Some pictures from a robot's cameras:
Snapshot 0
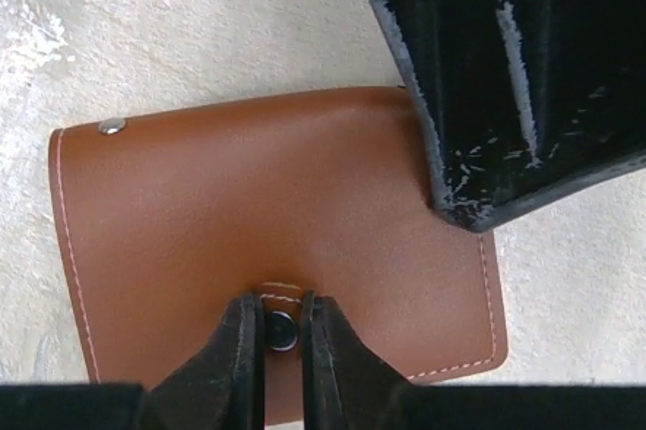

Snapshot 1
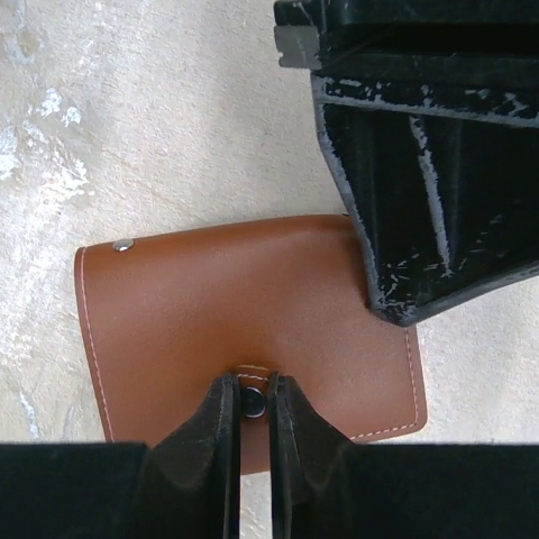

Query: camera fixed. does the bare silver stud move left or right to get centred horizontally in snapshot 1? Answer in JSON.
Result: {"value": "right"}
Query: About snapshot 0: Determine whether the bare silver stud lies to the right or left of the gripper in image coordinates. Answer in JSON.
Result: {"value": "left"}
